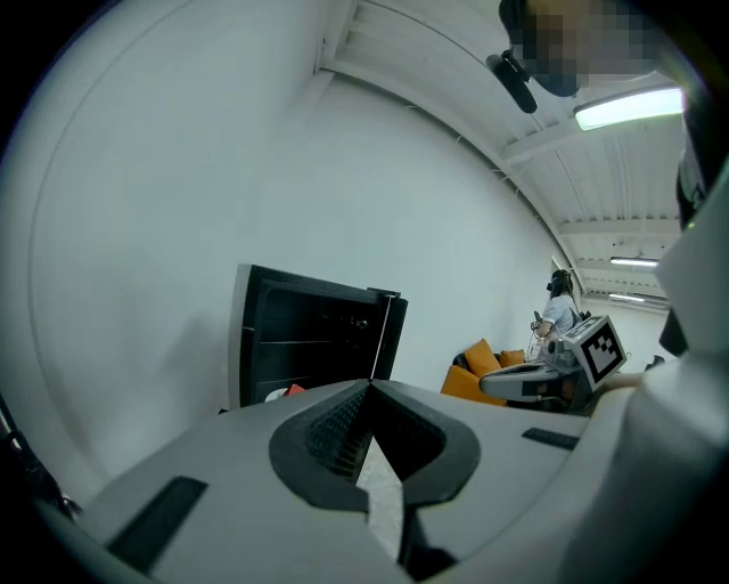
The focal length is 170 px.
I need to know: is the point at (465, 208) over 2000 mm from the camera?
no

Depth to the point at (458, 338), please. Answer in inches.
55.0 in

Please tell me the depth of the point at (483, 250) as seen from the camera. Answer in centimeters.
141.6 cm

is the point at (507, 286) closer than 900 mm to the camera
no

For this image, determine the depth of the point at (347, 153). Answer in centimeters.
97.8 cm

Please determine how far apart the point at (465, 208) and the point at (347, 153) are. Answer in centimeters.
106.8 cm

